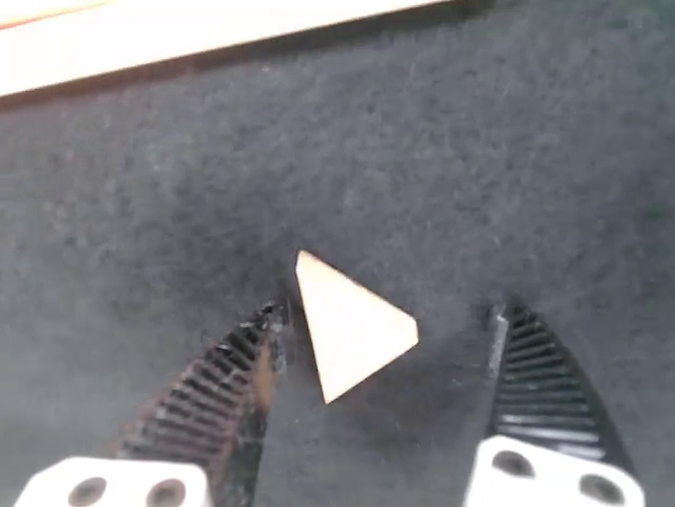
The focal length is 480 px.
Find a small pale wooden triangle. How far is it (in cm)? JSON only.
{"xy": [350, 329], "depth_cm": 12.2}
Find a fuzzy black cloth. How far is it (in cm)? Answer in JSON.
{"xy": [547, 158], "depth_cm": 9.6}
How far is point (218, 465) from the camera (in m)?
0.08
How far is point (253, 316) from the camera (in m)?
0.12
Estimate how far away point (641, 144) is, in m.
0.09
